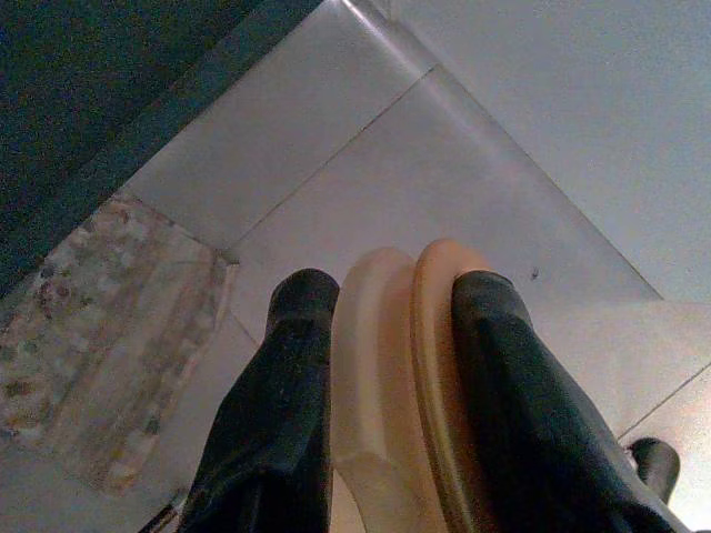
Prompt: Please tell me the depth of the spot at <669, 68> as seen from the camera.
Response: 35.4 cm

Prompt: I'd like the distance from the camera to the spot at <67, 400>.
Response: 59.8 cm

Prompt: From where this photo was taken, how far away is the spot at <367, 424>?
Response: 6.5 cm

Prompt: depth of the spot at <121, 228> relative to the spot at <299, 396>, how much more
Response: 55.6 cm

Prompt: How far off is the spot at <169, 449> from whoever took this picture?
Response: 61.1 cm

